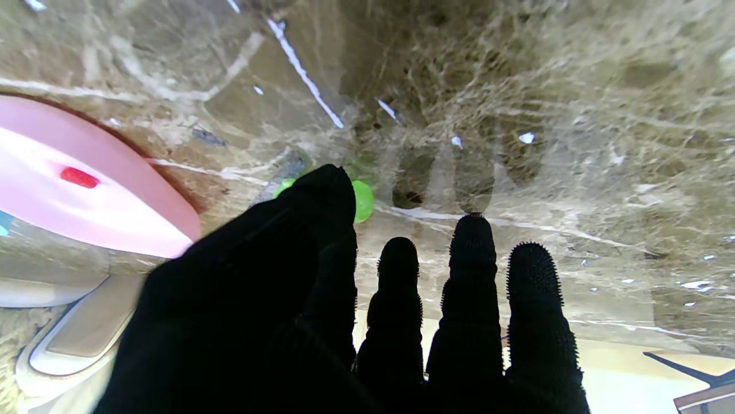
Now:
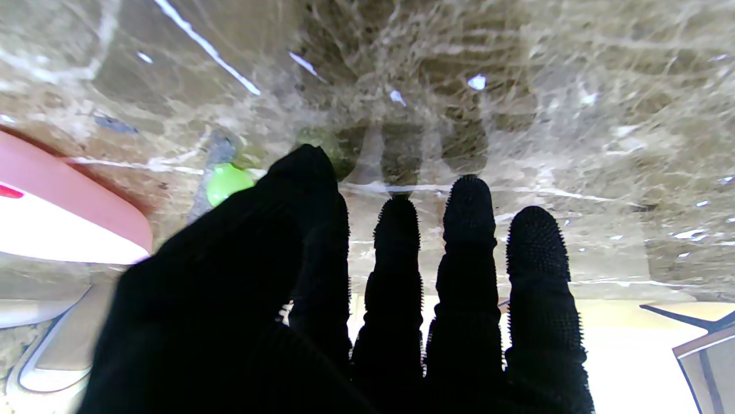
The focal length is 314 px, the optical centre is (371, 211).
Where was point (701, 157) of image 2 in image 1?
[710, 216]
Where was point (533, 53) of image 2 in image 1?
[576, 121]
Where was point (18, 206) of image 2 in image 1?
[87, 195]
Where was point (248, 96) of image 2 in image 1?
[332, 128]
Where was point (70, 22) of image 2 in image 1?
[208, 58]
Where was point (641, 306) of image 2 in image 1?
[644, 353]
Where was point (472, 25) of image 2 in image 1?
[532, 96]
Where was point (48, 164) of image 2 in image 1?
[136, 162]
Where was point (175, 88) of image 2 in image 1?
[273, 115]
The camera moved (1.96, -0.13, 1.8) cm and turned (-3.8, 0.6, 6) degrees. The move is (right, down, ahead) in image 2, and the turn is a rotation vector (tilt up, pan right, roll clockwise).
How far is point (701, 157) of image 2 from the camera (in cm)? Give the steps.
In image 1: (710, 216)
Lens distortion: too large to triangulate
Estimated depth ≈ 11.5 cm
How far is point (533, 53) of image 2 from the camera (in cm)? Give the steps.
In image 1: (576, 121)
Lens distortion: small
With the camera's turn undone = (576, 121) rotated by (3.8, -0.6, -6) degrees = (564, 77)
Parallax in x = 564 - 533 = 31 px
Pixels from centre = 564 - 371 = 193 px
Depth = (focal length · move right - pixels from centre · move ahead) / parallax = (314 · 1.96 - 193 · 1.8) / 31 = (615.44 - 347.4) / 31 = 268.04 / 31 = 8.6 cm
